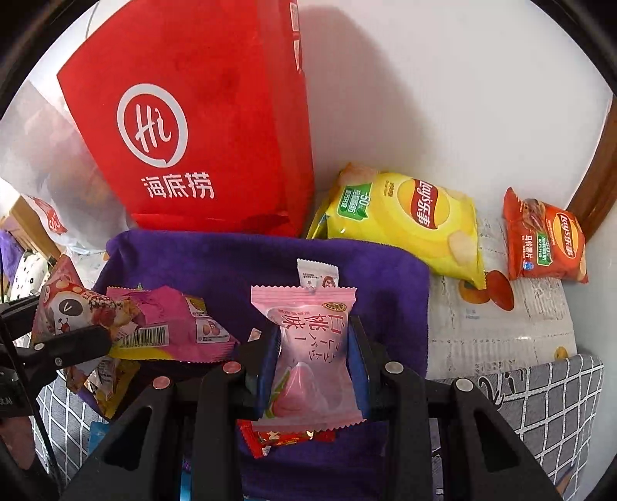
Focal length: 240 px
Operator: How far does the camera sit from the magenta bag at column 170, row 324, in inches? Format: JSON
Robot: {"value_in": 5.3}
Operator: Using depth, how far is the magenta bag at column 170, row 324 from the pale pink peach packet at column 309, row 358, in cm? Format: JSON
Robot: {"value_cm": 10.2}
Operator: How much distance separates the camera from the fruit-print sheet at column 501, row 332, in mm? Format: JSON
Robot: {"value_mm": 178}
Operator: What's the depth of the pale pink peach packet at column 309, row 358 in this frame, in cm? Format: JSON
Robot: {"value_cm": 9.6}
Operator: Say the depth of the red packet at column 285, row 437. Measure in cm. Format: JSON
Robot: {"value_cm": 12.3}
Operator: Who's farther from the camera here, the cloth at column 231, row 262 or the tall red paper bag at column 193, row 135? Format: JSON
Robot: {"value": "cloth"}
